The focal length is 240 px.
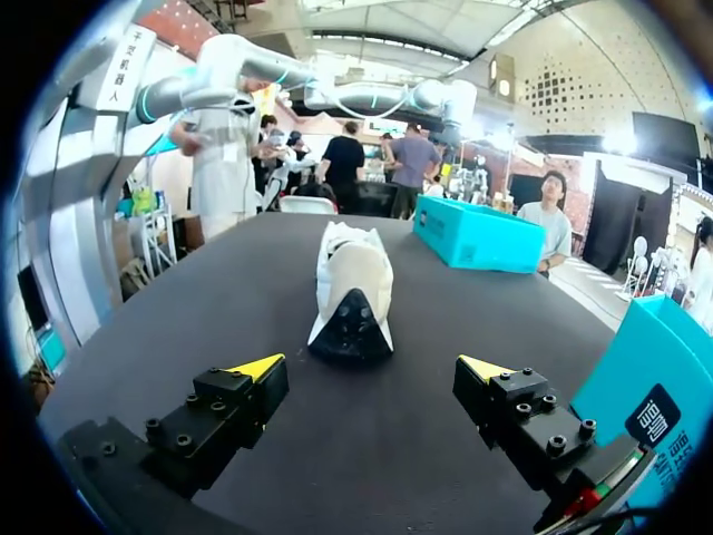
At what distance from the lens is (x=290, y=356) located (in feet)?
0.761

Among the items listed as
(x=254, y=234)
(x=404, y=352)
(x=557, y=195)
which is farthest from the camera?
(x=557, y=195)

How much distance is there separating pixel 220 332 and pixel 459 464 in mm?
292

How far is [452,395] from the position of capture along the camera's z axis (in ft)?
0.660

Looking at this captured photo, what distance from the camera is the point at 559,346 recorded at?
0.888 ft

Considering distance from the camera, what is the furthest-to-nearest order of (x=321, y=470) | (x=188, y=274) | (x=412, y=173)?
(x=412, y=173) → (x=188, y=274) → (x=321, y=470)

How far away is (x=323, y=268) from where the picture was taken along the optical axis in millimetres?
243

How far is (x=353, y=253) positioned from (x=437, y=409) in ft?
0.541

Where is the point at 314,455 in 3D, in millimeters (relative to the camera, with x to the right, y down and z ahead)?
(-43, 136, 134)

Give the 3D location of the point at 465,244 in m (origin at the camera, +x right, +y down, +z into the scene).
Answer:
(0.218, -0.069, 0.517)

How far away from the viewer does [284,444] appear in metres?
0.137

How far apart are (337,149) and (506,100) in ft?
19.215

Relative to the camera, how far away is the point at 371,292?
0.215 metres

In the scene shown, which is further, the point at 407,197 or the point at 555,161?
the point at 555,161

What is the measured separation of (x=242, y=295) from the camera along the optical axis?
0.327 meters

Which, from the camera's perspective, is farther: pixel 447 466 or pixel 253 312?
pixel 253 312

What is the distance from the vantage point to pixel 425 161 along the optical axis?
102.34 inches

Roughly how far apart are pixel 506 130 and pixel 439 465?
7.044 meters

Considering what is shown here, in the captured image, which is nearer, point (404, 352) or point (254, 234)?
point (404, 352)

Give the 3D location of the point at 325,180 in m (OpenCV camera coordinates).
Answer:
(-0.480, -0.977, 2.268)

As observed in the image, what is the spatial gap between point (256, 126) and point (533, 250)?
137.4 cm

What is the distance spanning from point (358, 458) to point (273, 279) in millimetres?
331

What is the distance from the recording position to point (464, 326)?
1.047ft
